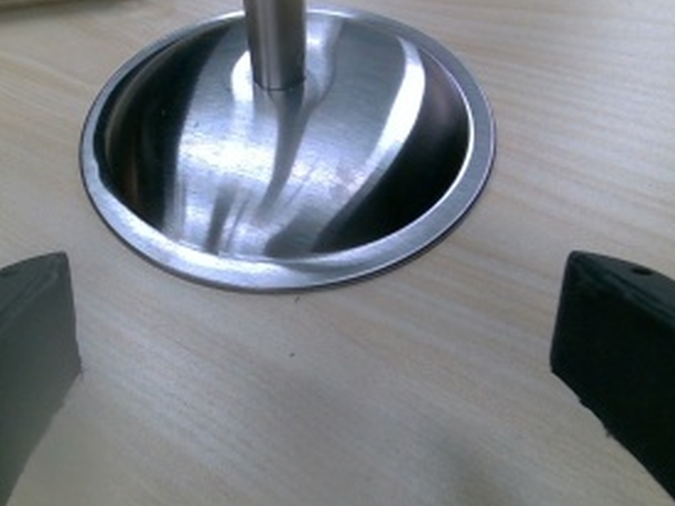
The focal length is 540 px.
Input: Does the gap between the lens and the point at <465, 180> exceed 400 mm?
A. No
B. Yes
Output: A.
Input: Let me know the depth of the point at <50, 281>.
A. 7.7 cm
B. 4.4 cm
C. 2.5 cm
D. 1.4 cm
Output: A.
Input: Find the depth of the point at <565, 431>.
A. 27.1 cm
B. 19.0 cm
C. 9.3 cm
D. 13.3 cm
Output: D.
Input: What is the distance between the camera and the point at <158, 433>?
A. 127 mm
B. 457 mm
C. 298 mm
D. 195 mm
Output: A.
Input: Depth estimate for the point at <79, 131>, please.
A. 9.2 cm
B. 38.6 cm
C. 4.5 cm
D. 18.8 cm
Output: D.
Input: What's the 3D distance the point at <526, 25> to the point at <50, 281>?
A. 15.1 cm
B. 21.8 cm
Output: B.
